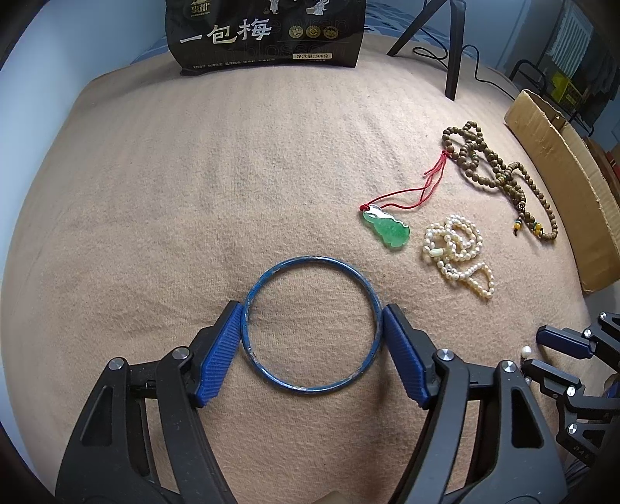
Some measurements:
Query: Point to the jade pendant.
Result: (x=387, y=229)
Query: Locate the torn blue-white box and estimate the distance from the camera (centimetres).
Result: not found
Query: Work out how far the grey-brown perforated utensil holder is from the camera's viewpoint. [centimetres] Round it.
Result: grey-brown perforated utensil holder not visible
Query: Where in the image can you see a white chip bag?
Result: not in frame
